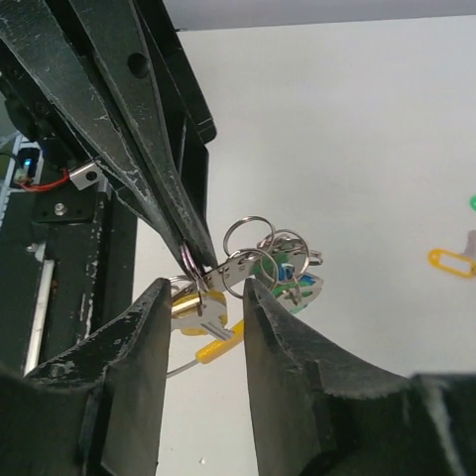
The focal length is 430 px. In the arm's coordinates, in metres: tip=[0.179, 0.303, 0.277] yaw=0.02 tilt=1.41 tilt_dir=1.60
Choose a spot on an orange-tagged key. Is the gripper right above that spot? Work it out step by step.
Orange-tagged key: pixel (445, 260)
Spot straight below the gripper: (212, 313)
Offset right in the picture ~ 0.228 m
Offset up in the picture ~ 0.138 m
Picture right, in the arm's axes = (cos(yaw), sin(yaw)) = (cos(0.02), sin(0.02)) = (1.000, 0.020)
Picture up, in the arm's axes = (-sin(yaw), cos(yaw)) = (-0.020, 1.000)
Move = offset right * picture right + offset up * picture up = 0.228 * (1.000, 0.020) + 0.138 * (-0.020, 1.000) = (0.225, 0.143) m
Goal = tip + move = (0.179, 0.303) + (0.225, 0.143) = (0.404, 0.446) m
Length of the move = sqrt(0.225**2 + 0.143**2) = 0.267 m
Lined up (within 0.02 m)? 0.267 >= 0.02, so no
